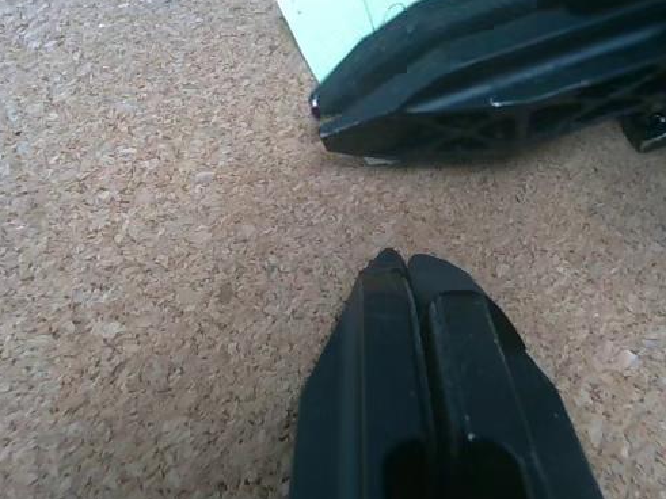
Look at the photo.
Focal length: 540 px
Along the viewing direction, how far away is point x=609, y=29?
A: 0.099 meters
B: 0.182 meters
C: 0.614 meters
D: 0.334 meters
A
Along the viewing direction, how far away is point x=197, y=256?
A: 0.234 meters
B: 0.109 meters
B
Along the viewing direction, how far away is point x=53, y=106?
A: 0.092 meters
B: 0.133 meters
C: 0.192 meters
B
Along the viewing direction, how far away is point x=46, y=183?
A: 0.081 meters
B: 0.119 meters
B
Along the viewing direction, how far away is point x=143, y=331?
A: 0.196 meters
B: 0.100 meters
B
